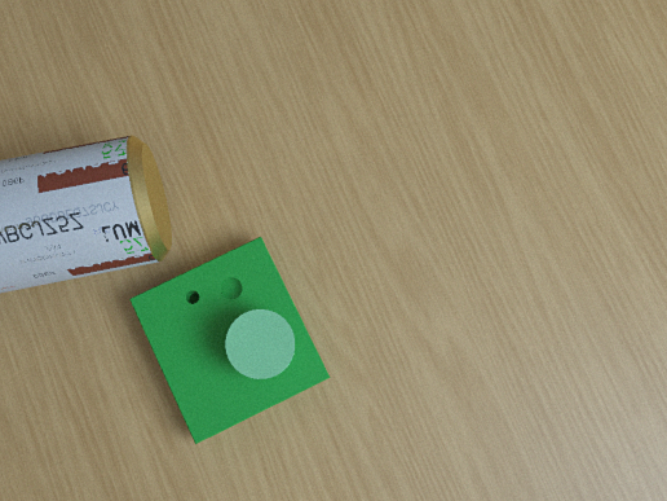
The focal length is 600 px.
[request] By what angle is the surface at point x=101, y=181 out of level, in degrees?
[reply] 2
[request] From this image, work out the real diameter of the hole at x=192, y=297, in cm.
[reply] 0.6
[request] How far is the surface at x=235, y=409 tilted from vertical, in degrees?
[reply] 90
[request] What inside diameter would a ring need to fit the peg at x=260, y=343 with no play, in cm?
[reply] 2.8
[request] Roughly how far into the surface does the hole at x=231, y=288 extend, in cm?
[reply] 0.3
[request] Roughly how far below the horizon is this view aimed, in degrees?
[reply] 77
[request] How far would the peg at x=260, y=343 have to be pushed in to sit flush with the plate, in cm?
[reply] 1.5
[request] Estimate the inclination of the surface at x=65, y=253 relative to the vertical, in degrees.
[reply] 39
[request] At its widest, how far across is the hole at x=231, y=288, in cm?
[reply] 1.0
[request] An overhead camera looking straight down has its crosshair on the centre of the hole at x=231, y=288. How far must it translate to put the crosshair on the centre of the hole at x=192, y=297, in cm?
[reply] 1.7
